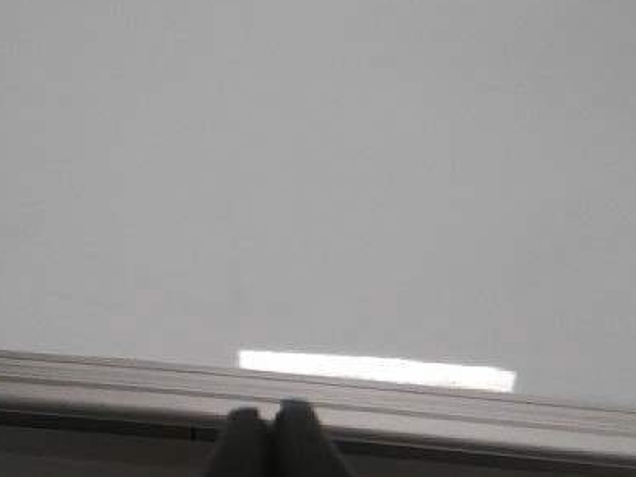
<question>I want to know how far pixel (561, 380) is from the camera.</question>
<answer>28.7 centimetres</answer>
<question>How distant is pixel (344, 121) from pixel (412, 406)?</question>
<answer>10.8 centimetres</answer>
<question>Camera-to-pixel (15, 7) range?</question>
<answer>30.9 centimetres</answer>
